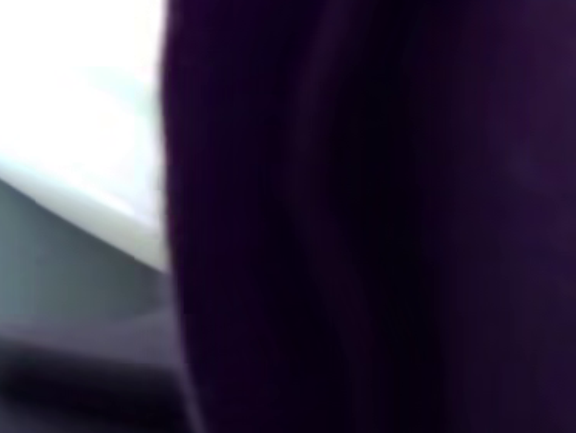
**What's the range from the camera to pixel x=105, y=99?**
809 mm

**What's the range from the camera to pixel x=99, y=172?**
1141 mm

**What's the range from the camera to pixel x=59, y=214?**
1760 mm

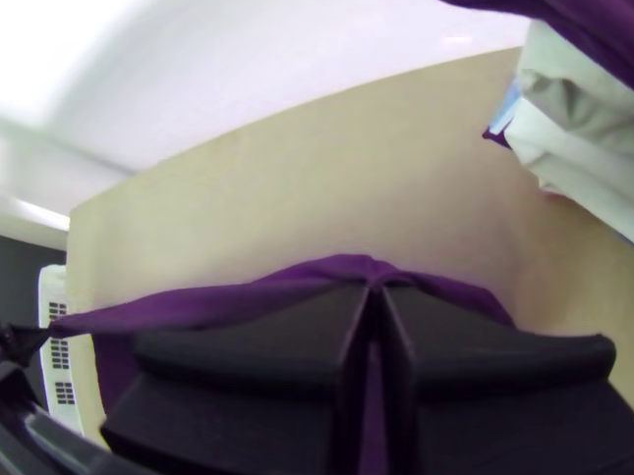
**What's the range from the camera to pixel x=252, y=110?**
471 mm

**What's the range from the camera to pixel x=220, y=375?**
41 mm

**What's the range from the camera to pixel x=214, y=199?**
351 mm

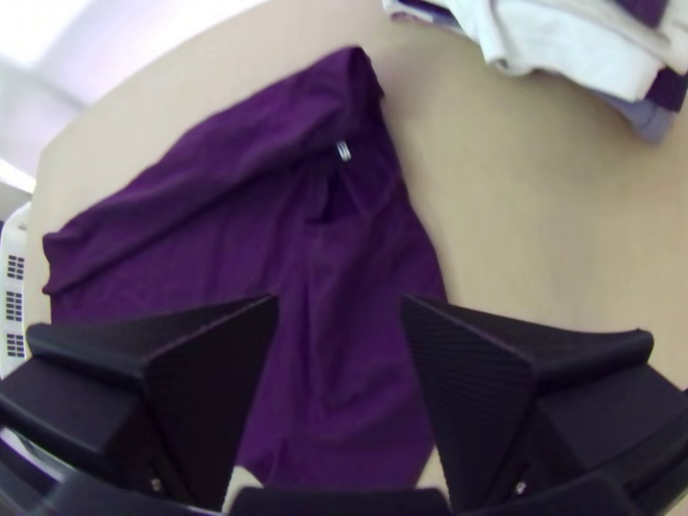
**What's the range from the camera to pixel x=311, y=269?**
264 mm

**What's the range from the camera to pixel x=149, y=99?**
387 mm

**What's the range from the camera to pixel x=571, y=124?**
212 mm

